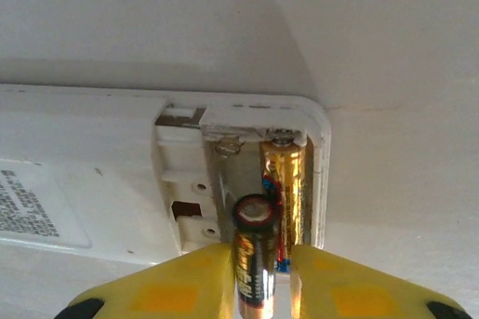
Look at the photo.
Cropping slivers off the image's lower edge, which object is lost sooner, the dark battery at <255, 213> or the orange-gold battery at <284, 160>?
the dark battery
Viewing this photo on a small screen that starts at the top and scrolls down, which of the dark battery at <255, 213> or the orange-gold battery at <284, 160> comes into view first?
the orange-gold battery
